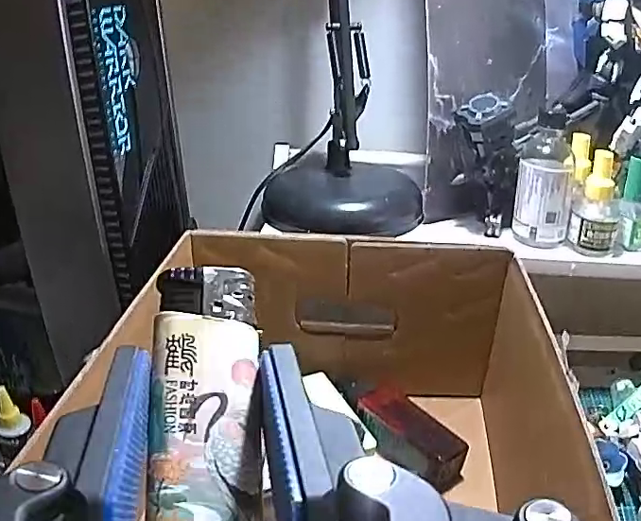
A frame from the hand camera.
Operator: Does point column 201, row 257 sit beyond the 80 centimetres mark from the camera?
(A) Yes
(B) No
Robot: B
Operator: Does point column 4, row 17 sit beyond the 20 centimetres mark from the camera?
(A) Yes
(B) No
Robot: A
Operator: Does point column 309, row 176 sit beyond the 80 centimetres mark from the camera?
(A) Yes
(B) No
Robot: B
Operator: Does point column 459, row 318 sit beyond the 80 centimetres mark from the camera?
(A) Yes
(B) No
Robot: B
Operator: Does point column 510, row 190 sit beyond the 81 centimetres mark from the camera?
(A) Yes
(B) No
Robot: B
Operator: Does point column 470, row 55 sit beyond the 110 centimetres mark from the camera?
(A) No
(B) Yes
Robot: A
